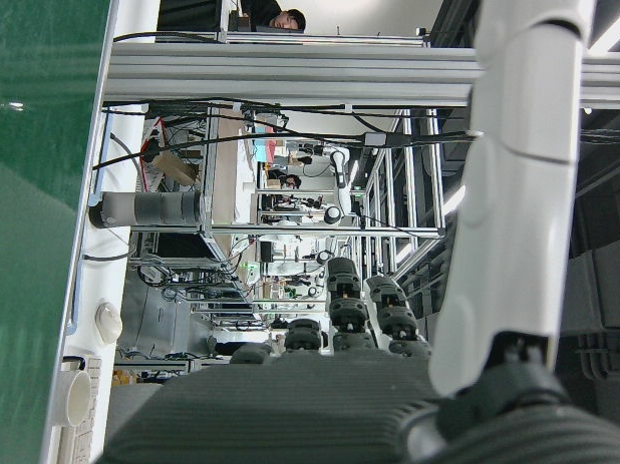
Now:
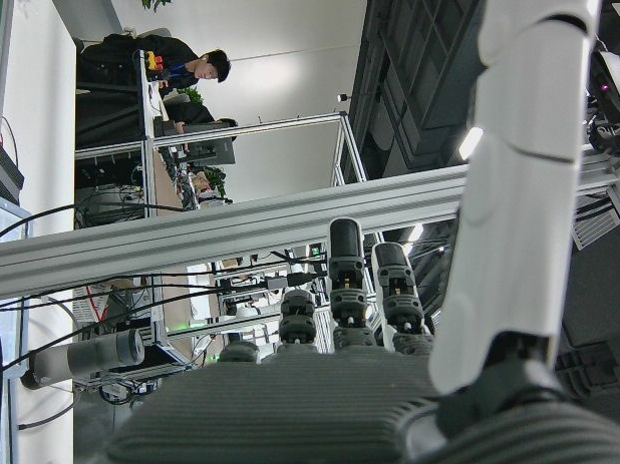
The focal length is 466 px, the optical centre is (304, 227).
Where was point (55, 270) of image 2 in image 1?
[162, 78]
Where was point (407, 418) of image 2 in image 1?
on the gripper
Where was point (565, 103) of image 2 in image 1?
moved
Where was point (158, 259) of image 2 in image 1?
[263, 87]
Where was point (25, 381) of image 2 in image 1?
[92, 218]
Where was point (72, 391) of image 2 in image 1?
[128, 244]
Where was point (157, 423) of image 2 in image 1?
on the gripper
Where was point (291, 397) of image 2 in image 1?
on the gripper
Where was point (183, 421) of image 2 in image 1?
on the gripper
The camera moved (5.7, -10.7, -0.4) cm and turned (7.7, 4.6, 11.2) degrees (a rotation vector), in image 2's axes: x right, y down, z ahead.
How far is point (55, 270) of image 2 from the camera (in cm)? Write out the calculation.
Match in image 1: (162, 78)
Lens distortion: small
Corrected for the turn = (162, 78) rotated by (-7.7, -4.6, -11.2) degrees = (105, 174)
Disparity in y = 174 - 270 = -96 px
Pixels from centre = 174 - 227 = -53 px
Depth = (focal length · move down - pixels from centre · move ahead) / disparity = (466 · (-10.7) - (-53) · (-0.4)) / (-96) = (-4986.2 - 21.2) / (-96) = -5007.4 / (-96) = 52.2 cm
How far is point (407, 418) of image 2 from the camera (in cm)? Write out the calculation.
Match in image 1: it moves with the camera, so can't triangulate
Depth ≈ 9.5 cm
